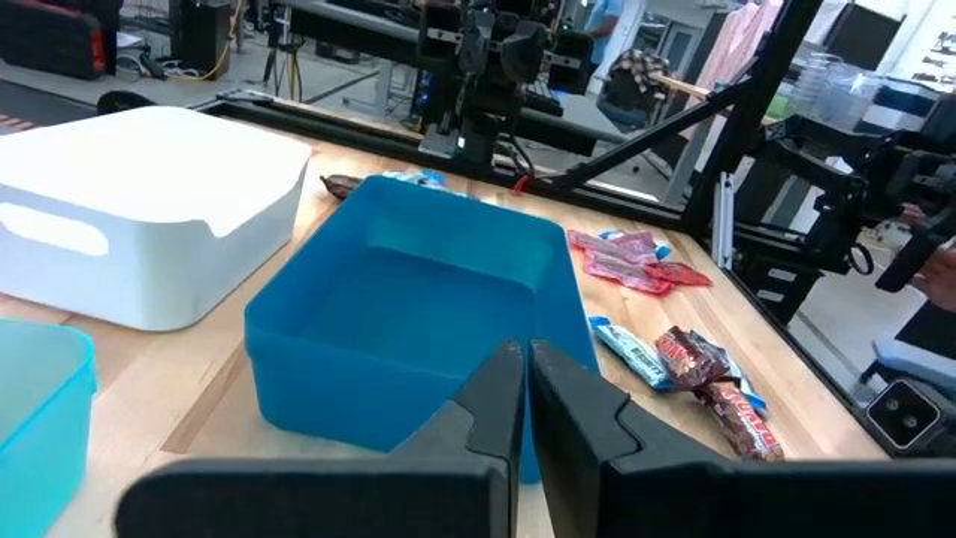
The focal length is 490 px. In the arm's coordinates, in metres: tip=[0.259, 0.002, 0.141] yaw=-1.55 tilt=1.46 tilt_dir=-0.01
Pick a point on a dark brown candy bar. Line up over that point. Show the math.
Dark brown candy bar: pixel (749, 434)
Spot straight below the gripper: below the picture
Error right in the picture ≈ 0.208 m
Error up in the picture ≈ 0.151 m
Picture right, in the arm's axes = (cos(yaw), sin(yaw)) = (cos(-1.55), sin(-1.55)) = (0.021, -1.000)
Picture up, in the arm's axes = (-sin(yaw), cos(yaw)) = (1.000, 0.021)
Move = error right * picture right + error up * picture up = 0.208 * (0.021, -1.000) + 0.151 * (1.000, 0.021) = (0.155, -0.205) m
New position = tip + move = (0.259, 0.002) + (0.155, -0.205) = (0.414, -0.203) m
Distance to move = sqrt(0.155^2 + (-0.205)^2) = 0.257 m
Already lined up (within 0.02 m)? 0.257 >= 0.02, so no
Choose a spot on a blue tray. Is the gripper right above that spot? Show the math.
Blue tray: pixel (429, 275)
Spot straight below the gripper: below the picture
Error right in the picture ≈ -0.022 m
Error up in the picture ≈ 0.301 m
Picture right, in the arm's axes = (cos(yaw), sin(yaw)) = (cos(-1.55), sin(-1.55)) = (0.021, -1.000)
Picture up, in the arm's axes = (-sin(yaw), cos(yaw)) = (1.000, 0.021)
Move = error right * picture right + error up * picture up = -0.022 * (0.021, -1.000) + 0.301 * (1.000, 0.021) = (0.301, 0.028) m
New position = tip + move = (0.259, 0.002) + (0.301, 0.028) = (0.560, 0.030) m
Distance to move = sqrt(0.301^2 + 0.028^2) = 0.302 m
Lined up (within 0.02 m)? 0.302 >= 0.02, so no
